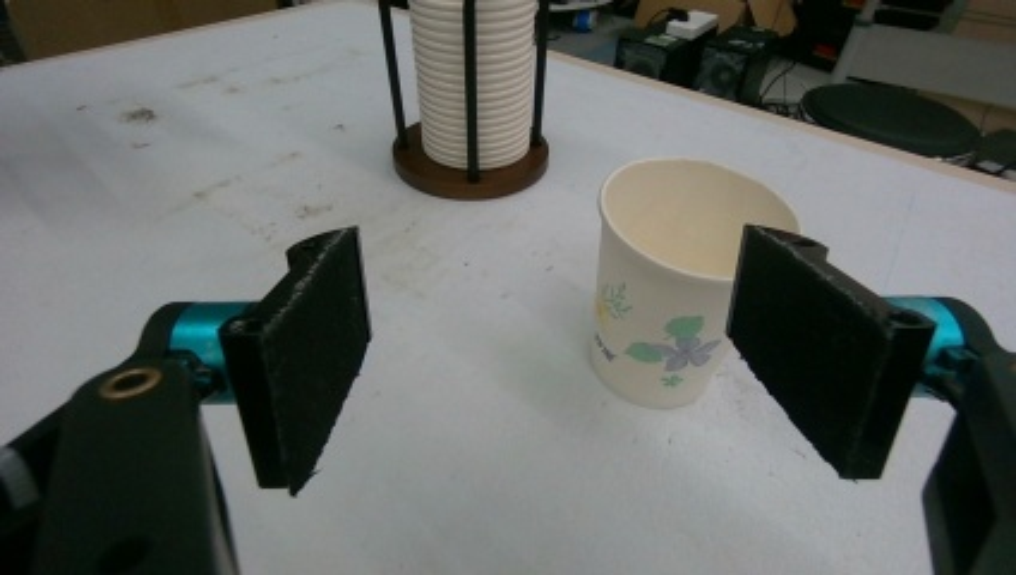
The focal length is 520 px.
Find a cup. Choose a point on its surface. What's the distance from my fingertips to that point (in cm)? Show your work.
Where the fingertips would meet: pixel (548, 317), depth: about 11.2 cm
Cup: pixel (679, 204), depth: about 21.3 cm
Ahead = object depth - fingertip depth = 21.3 - 11.2 = 10.1 cm
Right of the fingertips: about 6.2 cm
Down from the fingertips: about -4.0 cm
Total distance = sqrt(ahead^2 + right^2 + down^2) = sqrt(10.1^2 + 6.2^2 + (-4.0)^2) = 12.5 cm
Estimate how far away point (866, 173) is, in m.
0.36
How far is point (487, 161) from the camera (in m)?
0.33
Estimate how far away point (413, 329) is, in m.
0.24
